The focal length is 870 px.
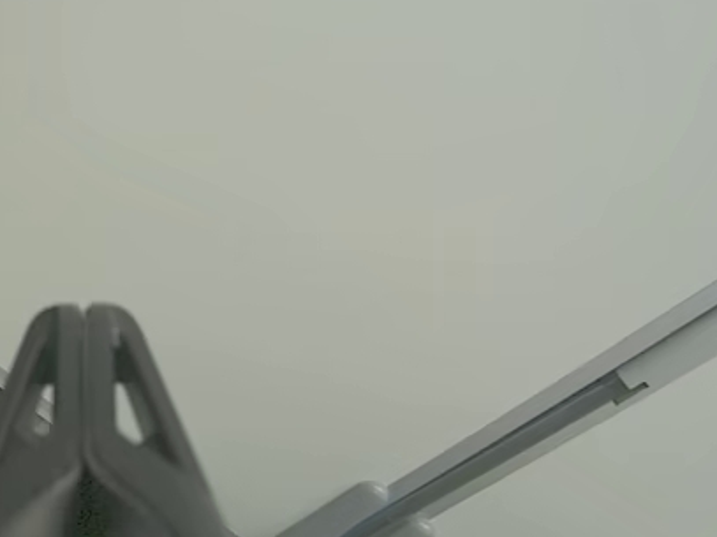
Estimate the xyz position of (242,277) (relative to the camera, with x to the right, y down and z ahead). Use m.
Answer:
(-0.105, 0.007, 0.803)

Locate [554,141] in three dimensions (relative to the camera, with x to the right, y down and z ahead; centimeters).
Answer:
(15.6, -10.7, 79.3)

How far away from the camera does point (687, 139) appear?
0.817 m

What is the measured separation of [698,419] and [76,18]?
73.3 centimetres

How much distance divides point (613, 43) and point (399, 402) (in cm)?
38.3

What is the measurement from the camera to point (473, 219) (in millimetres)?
818

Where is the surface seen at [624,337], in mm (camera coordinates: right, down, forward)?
(243, 65, 919)

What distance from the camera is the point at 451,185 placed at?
79.6 cm

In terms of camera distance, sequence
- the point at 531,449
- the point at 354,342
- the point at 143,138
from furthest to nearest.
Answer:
the point at 531,449
the point at 354,342
the point at 143,138

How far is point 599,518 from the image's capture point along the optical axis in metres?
1.050

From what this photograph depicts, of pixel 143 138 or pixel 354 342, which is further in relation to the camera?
pixel 354 342

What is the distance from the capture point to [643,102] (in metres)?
0.790

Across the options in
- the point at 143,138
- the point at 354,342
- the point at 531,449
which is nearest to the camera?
the point at 143,138

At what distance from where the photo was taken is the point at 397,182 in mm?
783

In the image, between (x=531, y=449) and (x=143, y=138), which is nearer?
(x=143, y=138)

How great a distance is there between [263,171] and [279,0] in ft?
0.477

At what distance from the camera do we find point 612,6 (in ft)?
2.428

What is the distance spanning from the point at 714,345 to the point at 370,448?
1.100ft

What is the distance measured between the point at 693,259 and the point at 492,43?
29.5cm

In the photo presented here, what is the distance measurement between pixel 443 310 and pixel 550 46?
0.255 meters

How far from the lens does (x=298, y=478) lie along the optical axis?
0.949 meters

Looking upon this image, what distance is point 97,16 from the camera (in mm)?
652
